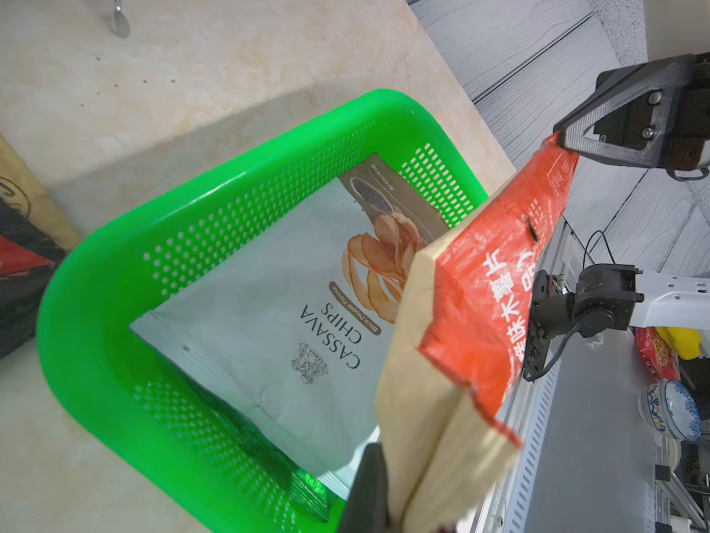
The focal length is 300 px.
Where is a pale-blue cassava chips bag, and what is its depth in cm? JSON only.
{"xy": [248, 322], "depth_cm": 22.3}
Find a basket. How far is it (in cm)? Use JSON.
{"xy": [69, 332], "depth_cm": 13.8}
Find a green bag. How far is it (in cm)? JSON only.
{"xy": [307, 491], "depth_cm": 21.5}
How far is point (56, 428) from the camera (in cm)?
18.9
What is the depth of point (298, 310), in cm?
24.2
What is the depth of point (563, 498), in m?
0.446
